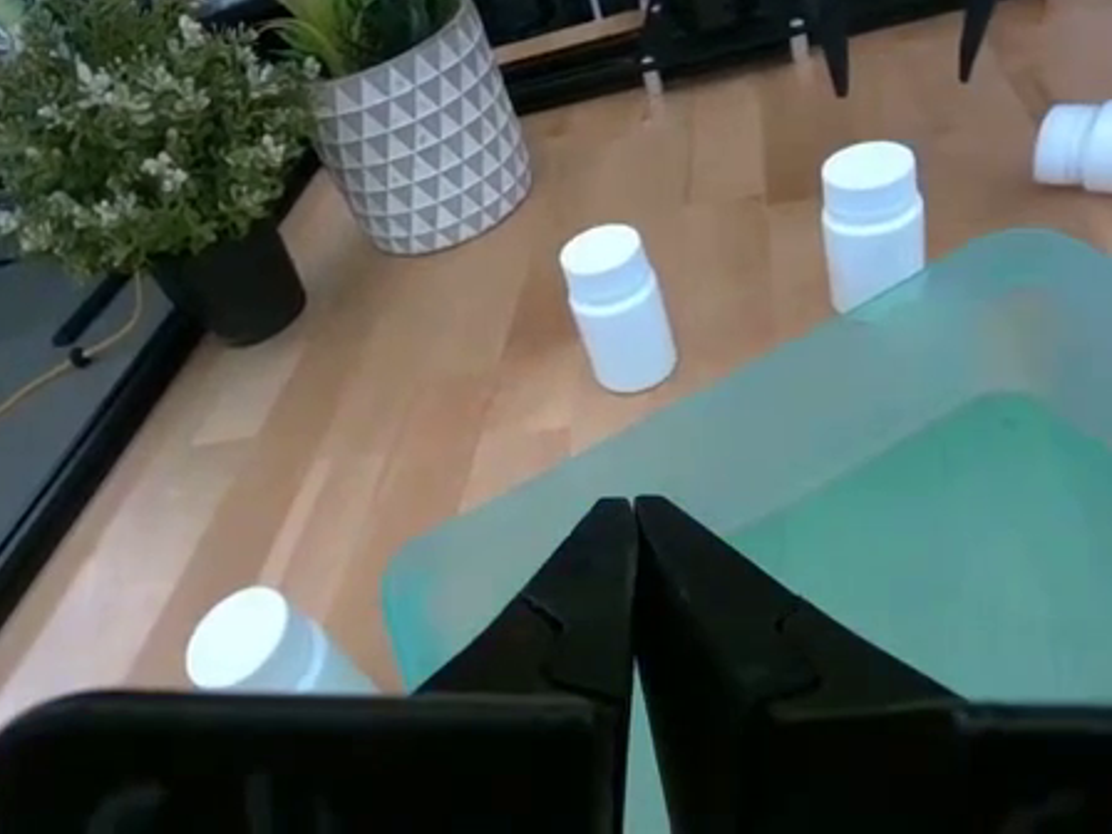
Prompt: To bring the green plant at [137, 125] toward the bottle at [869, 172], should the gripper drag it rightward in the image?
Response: yes

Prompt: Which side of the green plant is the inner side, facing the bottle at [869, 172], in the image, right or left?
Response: right

